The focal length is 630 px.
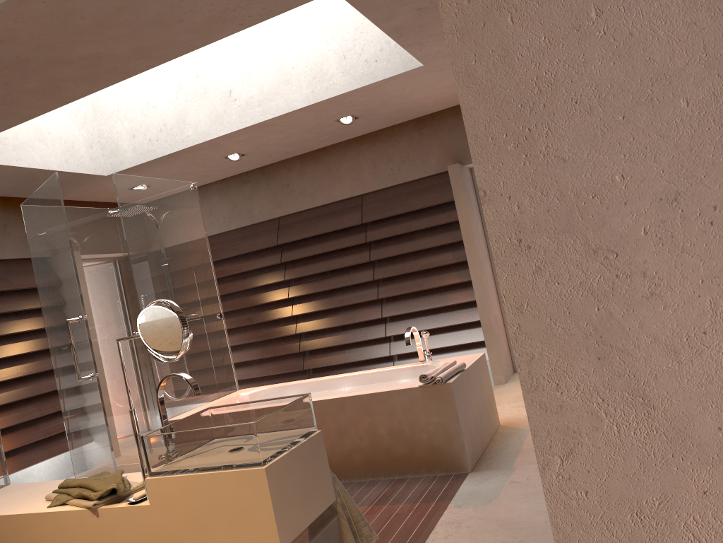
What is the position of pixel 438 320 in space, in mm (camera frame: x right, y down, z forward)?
(727, 466, 5946)

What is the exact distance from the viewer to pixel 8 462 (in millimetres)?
5187

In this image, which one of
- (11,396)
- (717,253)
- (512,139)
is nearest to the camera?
(717,253)

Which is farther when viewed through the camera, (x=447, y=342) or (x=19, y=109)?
(x=447, y=342)

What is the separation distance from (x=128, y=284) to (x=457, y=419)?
10.7 feet

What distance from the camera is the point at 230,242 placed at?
6853 mm

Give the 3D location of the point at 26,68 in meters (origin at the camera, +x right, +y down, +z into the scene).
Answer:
(-1.65, -1.00, 3.09)

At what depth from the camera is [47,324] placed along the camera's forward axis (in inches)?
176

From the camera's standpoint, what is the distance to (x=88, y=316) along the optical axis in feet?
16.1

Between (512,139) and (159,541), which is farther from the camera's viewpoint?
(159,541)

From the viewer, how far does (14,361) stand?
17.9 ft

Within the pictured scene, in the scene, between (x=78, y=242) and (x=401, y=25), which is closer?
(x=401, y=25)

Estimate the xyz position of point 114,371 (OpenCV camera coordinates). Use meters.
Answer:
(-1.98, 0.80, 5.04)

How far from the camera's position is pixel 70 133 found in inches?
203

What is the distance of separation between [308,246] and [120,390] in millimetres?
2323

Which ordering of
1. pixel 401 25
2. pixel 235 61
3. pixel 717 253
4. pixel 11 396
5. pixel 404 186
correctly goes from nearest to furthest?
pixel 717 253
pixel 401 25
pixel 235 61
pixel 11 396
pixel 404 186

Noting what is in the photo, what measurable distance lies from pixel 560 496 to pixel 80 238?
479 centimetres

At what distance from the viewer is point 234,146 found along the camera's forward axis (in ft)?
17.6

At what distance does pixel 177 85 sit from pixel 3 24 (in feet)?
8.17

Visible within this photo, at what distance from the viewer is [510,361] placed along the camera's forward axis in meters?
5.91

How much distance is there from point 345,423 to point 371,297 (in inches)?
102

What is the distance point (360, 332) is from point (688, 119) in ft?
17.9

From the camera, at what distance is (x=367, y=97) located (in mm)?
4766
